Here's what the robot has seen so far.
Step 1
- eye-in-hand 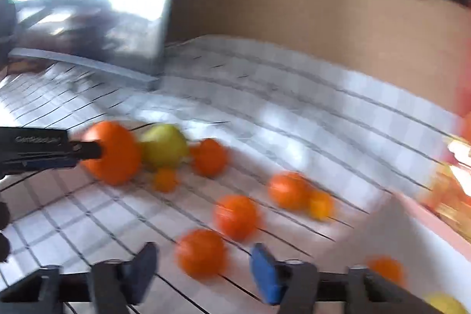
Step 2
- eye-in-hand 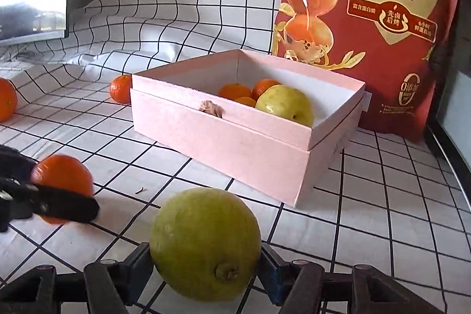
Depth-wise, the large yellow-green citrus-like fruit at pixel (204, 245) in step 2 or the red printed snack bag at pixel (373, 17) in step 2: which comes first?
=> the large yellow-green citrus-like fruit
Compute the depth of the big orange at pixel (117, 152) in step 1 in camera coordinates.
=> 315 mm
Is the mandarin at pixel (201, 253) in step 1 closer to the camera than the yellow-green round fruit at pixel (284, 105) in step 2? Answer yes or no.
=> yes
